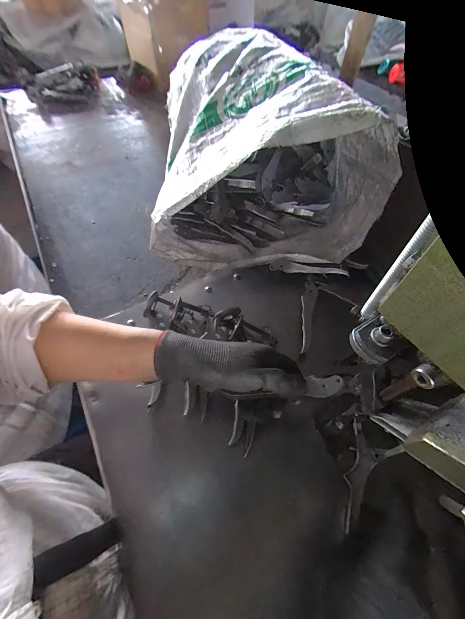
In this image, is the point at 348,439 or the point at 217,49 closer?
the point at 348,439

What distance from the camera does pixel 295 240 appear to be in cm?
46.6

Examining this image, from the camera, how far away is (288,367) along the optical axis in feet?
0.92

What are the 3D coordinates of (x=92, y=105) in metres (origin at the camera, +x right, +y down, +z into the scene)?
(-0.546, -0.798, 1.032)

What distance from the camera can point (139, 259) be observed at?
19.81 inches

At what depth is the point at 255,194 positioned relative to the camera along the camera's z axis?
440mm

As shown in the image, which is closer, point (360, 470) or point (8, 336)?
point (8, 336)

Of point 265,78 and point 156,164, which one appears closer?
point 265,78

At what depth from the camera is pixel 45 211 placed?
1.929 feet

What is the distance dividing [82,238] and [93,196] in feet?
0.49

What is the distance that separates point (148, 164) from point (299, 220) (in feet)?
1.52

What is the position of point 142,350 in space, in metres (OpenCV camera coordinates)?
(-0.088, 0.040, 0.259)

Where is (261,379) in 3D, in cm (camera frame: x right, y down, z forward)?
(2.8, 6.8, 25.5)

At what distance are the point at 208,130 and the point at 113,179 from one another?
0.39m

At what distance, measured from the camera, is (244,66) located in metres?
0.40

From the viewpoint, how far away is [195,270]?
486 millimetres

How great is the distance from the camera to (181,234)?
18.57 inches

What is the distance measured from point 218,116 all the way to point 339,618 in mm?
552

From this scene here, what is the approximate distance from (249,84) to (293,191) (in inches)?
6.23

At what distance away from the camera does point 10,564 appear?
154 millimetres

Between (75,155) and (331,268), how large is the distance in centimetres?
77.3

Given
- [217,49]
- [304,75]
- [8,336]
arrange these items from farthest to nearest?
[217,49], [304,75], [8,336]

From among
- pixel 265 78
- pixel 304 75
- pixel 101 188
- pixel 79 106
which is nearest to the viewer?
pixel 304 75
